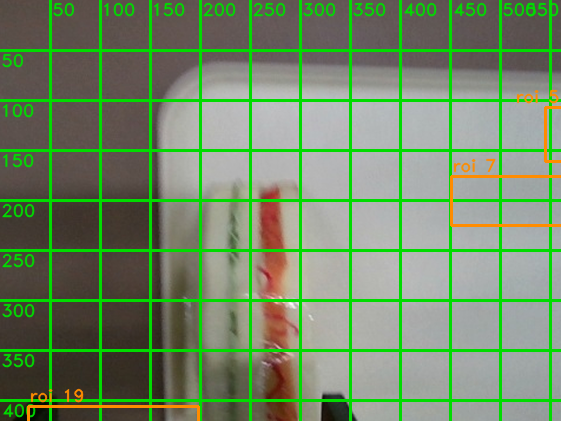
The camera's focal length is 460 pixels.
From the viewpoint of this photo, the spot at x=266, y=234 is 20.3cm away.
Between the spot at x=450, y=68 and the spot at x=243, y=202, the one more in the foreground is the spot at x=243, y=202.
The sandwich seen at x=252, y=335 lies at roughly 18.2cm from the camera.
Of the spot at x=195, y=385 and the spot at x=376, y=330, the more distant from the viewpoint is the spot at x=376, y=330.
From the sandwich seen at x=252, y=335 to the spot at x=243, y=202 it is 6.3cm.
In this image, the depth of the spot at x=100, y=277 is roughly 25.5cm.
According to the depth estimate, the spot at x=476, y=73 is 27.2cm from the camera.
